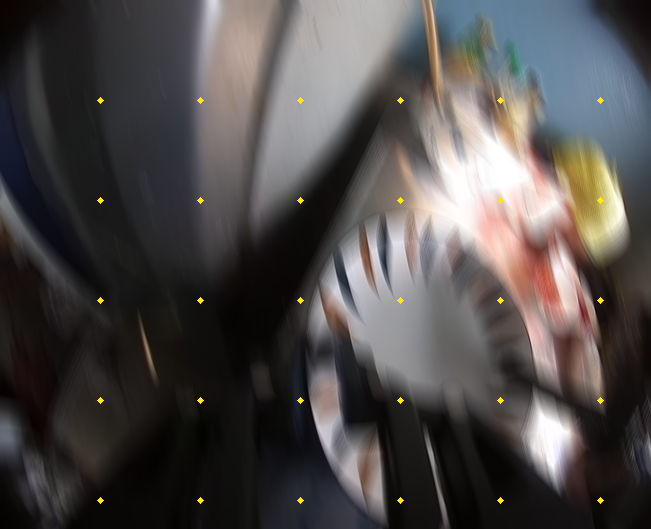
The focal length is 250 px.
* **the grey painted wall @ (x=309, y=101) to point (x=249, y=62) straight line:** 8 centimeters
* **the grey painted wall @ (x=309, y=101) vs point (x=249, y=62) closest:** point (x=249, y=62)
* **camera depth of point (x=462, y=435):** 5 centimeters
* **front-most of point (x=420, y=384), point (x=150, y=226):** point (x=150, y=226)
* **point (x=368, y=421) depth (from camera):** 7 centimeters
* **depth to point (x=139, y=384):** 63 centimeters
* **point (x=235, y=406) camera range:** 7 centimeters
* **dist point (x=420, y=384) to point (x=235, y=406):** 12 centimeters
